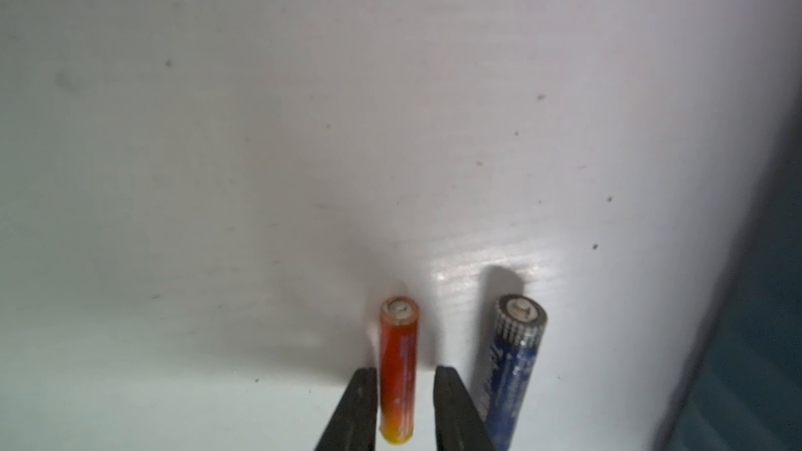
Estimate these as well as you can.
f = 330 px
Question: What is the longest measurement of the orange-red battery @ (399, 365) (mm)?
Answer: 44 mm

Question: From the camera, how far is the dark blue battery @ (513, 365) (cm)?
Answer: 8.7 cm

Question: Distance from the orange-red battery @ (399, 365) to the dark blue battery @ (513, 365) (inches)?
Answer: 1.2 in

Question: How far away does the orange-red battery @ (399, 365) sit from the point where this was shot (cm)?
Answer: 8.6 cm

